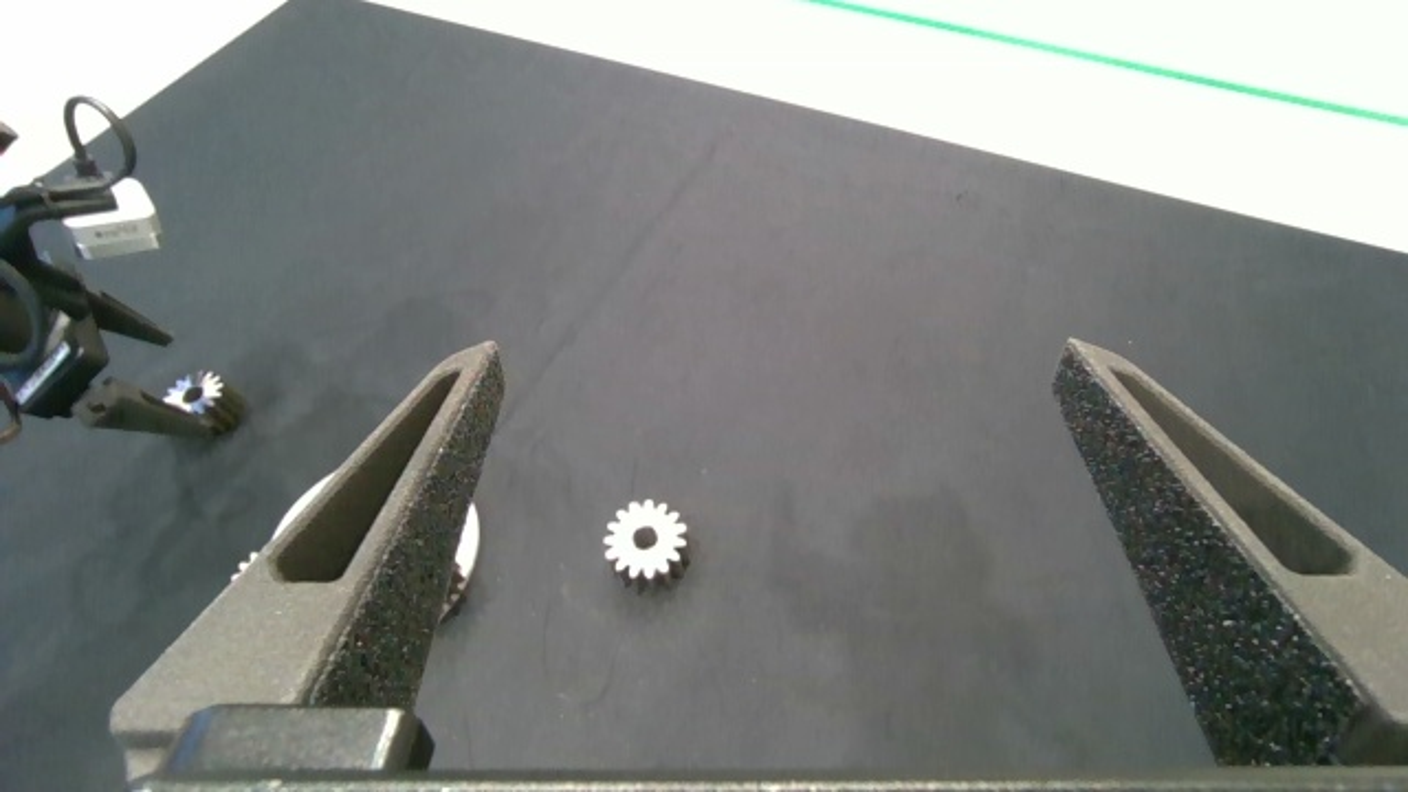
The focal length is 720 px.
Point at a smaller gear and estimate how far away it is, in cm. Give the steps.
Position in the image: (647, 546)
Endpoints: (639, 501), (651, 584)
Size in the image = sqrt((651 - 639)^2 + (584 - 501)^2) = 84 px
Physical size ≈ 5.3 cm
Depth = focal length * physical size / size in the image = 720 * 5.3 / 84 = 45.4 cm
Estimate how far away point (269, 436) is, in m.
0.531
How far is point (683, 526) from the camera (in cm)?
44.8
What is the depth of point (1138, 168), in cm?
64.6
